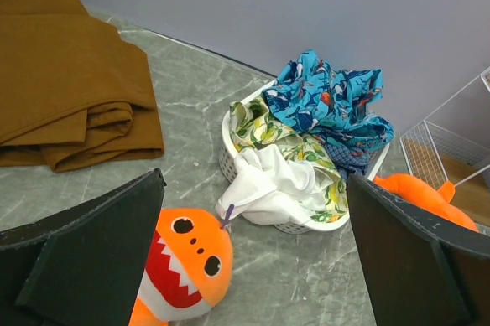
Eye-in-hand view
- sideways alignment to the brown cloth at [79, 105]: 23 centimetres to the left
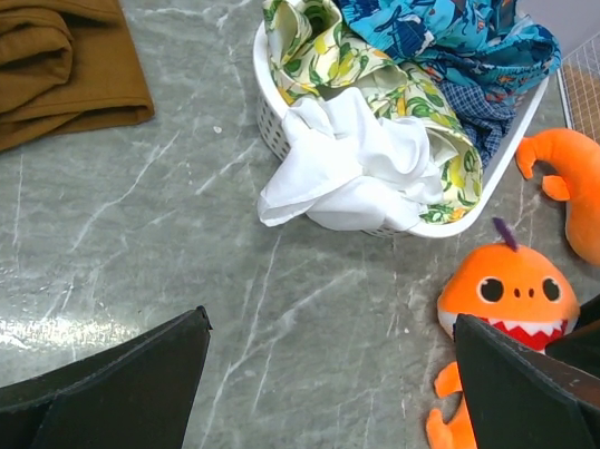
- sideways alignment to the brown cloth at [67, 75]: 19 centimetres to the left
